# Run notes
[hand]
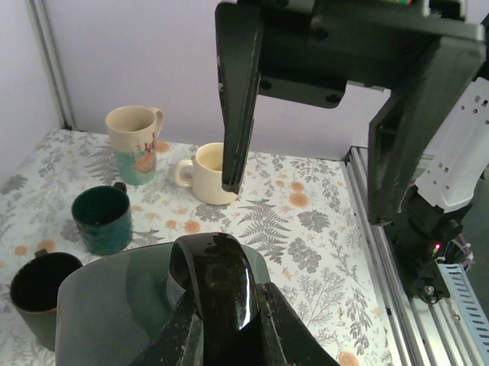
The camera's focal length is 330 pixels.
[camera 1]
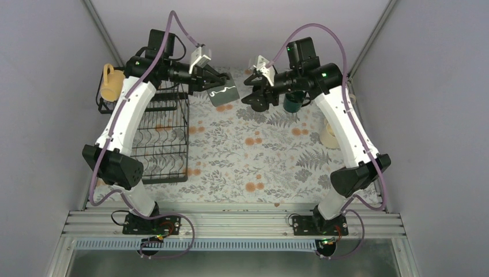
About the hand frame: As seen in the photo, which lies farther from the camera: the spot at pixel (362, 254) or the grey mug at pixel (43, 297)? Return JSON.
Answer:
{"value": "spot at pixel (362, 254)"}
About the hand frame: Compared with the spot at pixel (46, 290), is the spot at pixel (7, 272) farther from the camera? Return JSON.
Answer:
{"value": true}
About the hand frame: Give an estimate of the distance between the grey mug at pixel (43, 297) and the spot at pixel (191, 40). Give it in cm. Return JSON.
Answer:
{"value_cm": 55.1}
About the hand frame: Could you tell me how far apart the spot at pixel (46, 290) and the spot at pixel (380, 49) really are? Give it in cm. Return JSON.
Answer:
{"value_cm": 46.3}
